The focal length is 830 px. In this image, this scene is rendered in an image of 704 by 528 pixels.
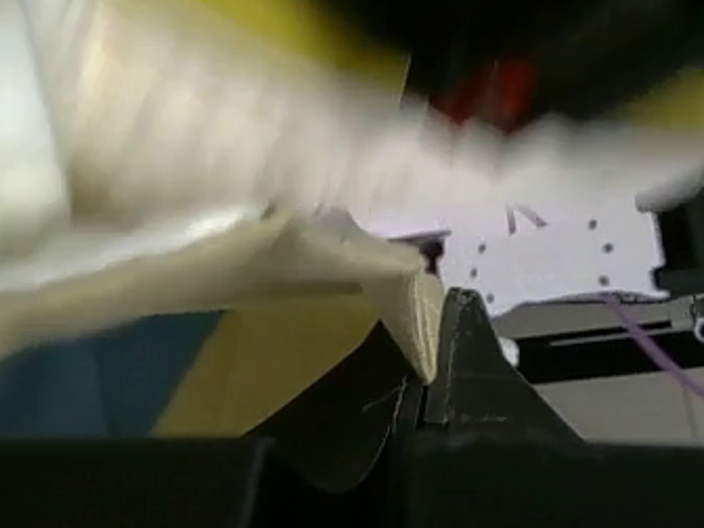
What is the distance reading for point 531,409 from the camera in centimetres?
8.8

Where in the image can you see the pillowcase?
(30, 294)

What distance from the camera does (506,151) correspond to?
124mm

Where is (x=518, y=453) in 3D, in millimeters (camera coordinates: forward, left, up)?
(34, -7, -8)

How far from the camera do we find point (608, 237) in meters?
0.490

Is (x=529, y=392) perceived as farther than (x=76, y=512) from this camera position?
Yes

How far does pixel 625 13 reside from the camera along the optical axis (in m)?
0.102

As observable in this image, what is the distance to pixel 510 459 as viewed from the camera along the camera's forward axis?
3.4 cm

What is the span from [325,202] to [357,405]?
5.1 centimetres

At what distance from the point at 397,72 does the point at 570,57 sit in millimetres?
36

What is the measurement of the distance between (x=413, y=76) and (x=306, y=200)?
1.05 inches

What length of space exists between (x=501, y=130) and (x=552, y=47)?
16mm

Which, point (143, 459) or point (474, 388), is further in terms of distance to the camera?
point (474, 388)

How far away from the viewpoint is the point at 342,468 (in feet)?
0.233

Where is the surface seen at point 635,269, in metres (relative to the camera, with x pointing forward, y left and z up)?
(0.475, -0.169, -0.003)

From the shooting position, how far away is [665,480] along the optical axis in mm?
32

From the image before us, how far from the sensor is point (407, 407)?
0.090 metres
